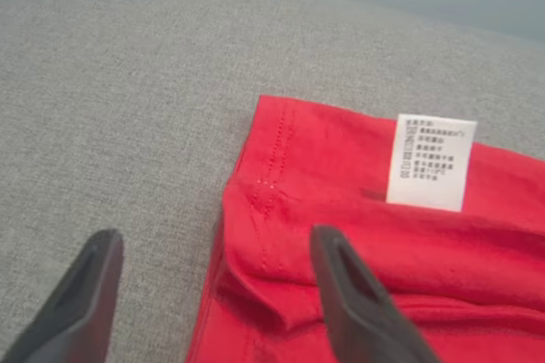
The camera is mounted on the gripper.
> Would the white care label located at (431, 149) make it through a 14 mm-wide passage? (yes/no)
no
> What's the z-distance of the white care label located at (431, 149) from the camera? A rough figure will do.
Depth: 170 mm.
